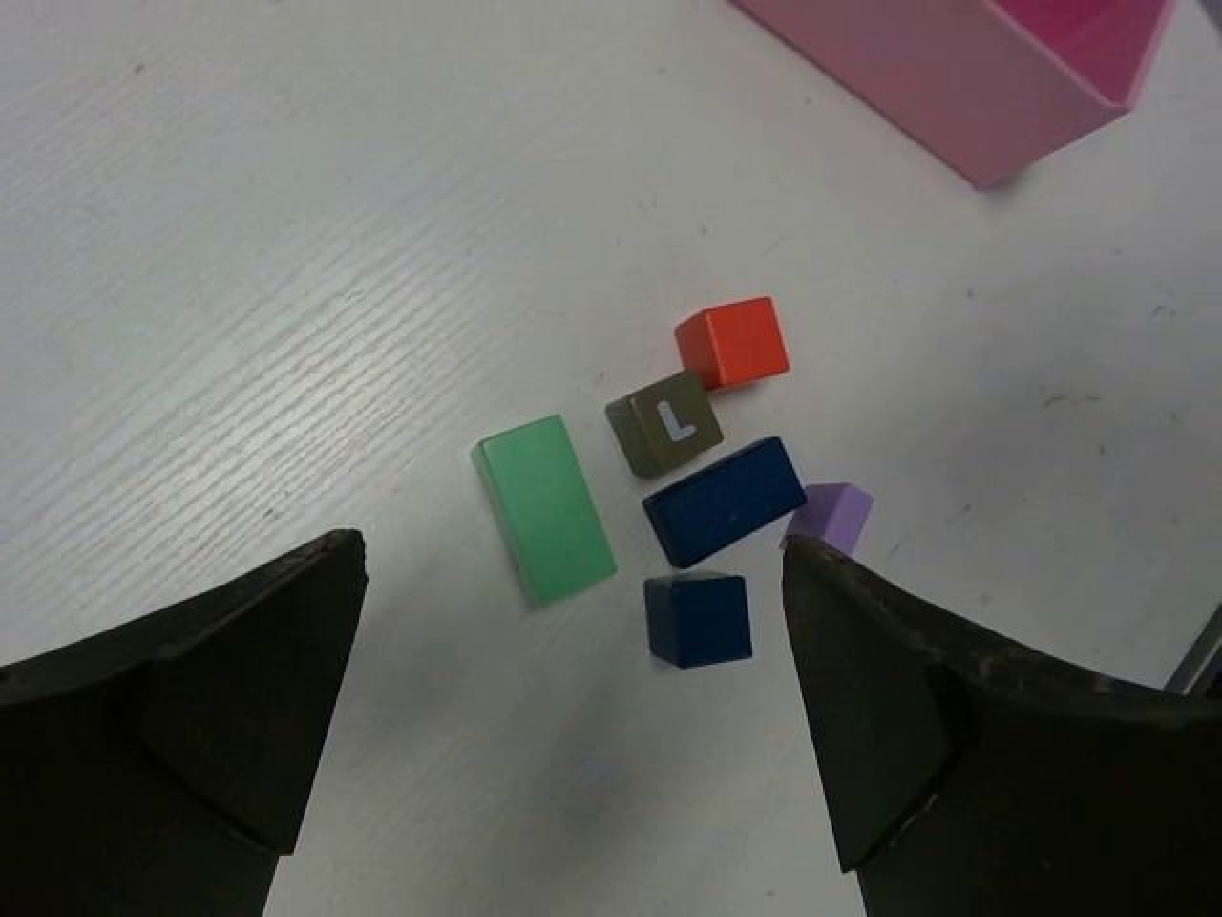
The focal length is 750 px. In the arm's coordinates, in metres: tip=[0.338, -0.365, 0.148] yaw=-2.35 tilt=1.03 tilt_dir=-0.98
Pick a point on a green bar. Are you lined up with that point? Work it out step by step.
Green bar: at (527, 467)
Where the gripper would land if lowered straight down: (473, 552)
Offset right in the picture ≈ 0.014 m
Offset up in the picture ≈ 0.027 m
Picture right, in the arm's axes = (cos(yaw), sin(yaw)) = (cos(-2.35), sin(-2.35)) = (-0.703, -0.711)
Picture up, in the arm's axes = (-sin(yaw), cos(yaw)) = (0.711, -0.703)
Move = offset right · picture right + offset up · picture up = 0.014 · (-0.703, -0.711) + 0.027 · (0.711, -0.703) = (0.009, -0.029) m
Target = tip + move = (0.338, -0.365) + (0.009, -0.029) = (0.347, -0.394) m
Length of the move = √(0.009² + (-0.029)²) = 0.030 m
Lined up (within 0.02 m)? 0.030 ≥ 0.02, so no
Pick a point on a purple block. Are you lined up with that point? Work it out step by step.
Purple block: at (833, 514)
Where the gripper would land if lowered straight down: (473, 552)
Offset right in the picture ≈ 0.132 m
Offset up in the picture ≈ 0.014 m
Picture right, in the arm's axes = (cos(yaw), sin(yaw)) = (cos(-2.35), sin(-2.35)) = (-0.703, -0.711)
Picture up, in the arm's axes = (-sin(yaw), cos(yaw)) = (0.711, -0.703)
Move = offset right · picture right + offset up · picture up = 0.132 · (-0.703, -0.711) + 0.014 · (0.711, -0.703) = (-0.083, -0.104) m
Target = tip + move = (0.338, -0.365) + (-0.083, -0.104) = (0.255, -0.469) m
Length of the move = √((-0.083)² + (-0.104)²) = 0.133 m
Lined up (within 0.02 m)? 0.133 ≥ 0.02, so no
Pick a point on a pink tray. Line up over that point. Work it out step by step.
Pink tray: at (990, 81)
Where the gripper would land if lowered straight down: (473, 552)
Offset right in the picture ≈ 0.191 m
Offset up in the picture ≈ 0.185 m
Picture right, in the arm's axes = (cos(yaw), sin(yaw)) = (cos(-2.35), sin(-2.35)) = (-0.703, -0.711)
Picture up, in the arm's axes = (-sin(yaw), cos(yaw)) = (0.711, -0.703)
Move = offset right · picture right + offset up · picture up = 0.191 · (-0.703, -0.711) + 0.185 · (0.711, -0.703) = (-0.003, -0.266) m
Target = tip + move = (0.338, -0.365) + (-0.003, -0.266) = (0.335, -0.631) m
Length of the move = √((-0.003)² + (-0.266)²) = 0.266 m
Lined up to begin with (within 0.02 m)? 0.266 ≥ 0.02, so no
